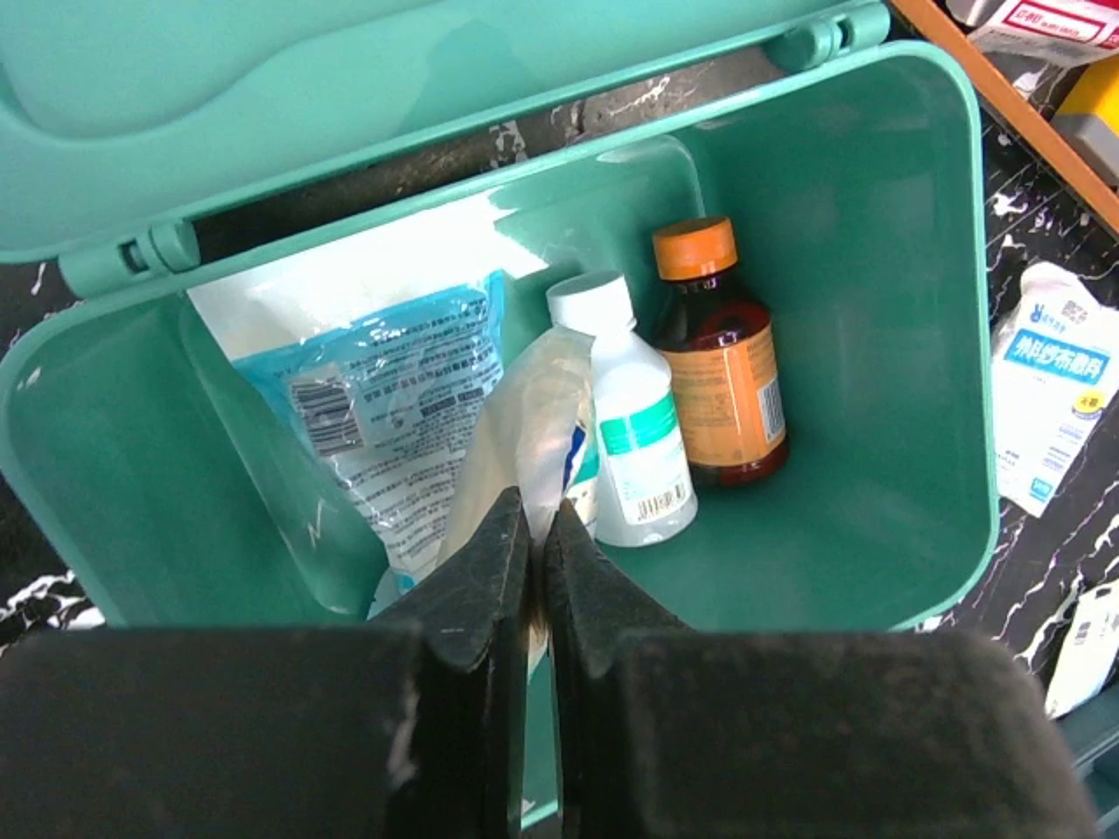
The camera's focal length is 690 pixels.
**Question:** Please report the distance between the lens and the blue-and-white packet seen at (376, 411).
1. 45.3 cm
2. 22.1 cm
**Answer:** 2.

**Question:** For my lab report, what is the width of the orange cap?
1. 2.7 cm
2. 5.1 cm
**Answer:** 1.

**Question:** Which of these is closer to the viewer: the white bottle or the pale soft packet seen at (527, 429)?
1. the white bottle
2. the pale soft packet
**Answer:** 2.

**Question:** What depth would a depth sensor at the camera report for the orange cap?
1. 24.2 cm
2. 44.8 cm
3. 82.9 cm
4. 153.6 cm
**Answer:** 1.

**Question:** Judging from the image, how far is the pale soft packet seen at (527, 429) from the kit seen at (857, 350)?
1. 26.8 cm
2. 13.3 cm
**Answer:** 2.

